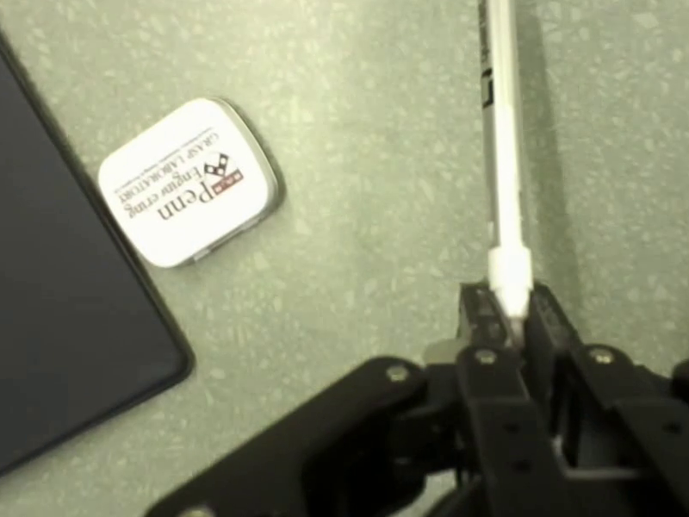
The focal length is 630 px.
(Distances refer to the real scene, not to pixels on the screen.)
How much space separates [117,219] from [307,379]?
96 millimetres

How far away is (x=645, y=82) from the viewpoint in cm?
21.1

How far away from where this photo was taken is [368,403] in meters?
0.111

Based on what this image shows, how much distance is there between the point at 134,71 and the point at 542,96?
15.2 centimetres

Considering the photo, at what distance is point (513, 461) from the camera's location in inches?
3.51

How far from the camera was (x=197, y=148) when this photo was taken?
234 millimetres

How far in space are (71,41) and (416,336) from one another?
174 millimetres

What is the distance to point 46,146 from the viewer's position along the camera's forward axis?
253mm

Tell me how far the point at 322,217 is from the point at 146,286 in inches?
3.01

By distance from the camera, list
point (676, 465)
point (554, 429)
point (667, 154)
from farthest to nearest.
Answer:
1. point (667, 154)
2. point (554, 429)
3. point (676, 465)

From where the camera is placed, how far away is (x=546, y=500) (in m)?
0.079

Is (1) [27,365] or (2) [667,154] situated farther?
(1) [27,365]

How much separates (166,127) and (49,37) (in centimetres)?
6.2

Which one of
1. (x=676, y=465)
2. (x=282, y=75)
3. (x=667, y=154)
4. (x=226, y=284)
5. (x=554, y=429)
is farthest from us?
(x=226, y=284)

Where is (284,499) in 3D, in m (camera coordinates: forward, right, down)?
(0.091, -0.008, 0.034)

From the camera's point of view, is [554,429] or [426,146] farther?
[426,146]

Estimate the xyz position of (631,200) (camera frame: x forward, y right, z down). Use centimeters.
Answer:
(21.9, 10.3, -2.1)

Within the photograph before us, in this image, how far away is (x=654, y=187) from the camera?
0.217 meters

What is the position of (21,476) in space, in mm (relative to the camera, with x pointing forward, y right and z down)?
(292, -142, 96)

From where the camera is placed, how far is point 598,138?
218mm

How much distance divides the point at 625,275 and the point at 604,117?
57 millimetres

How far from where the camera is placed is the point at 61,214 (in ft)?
0.844
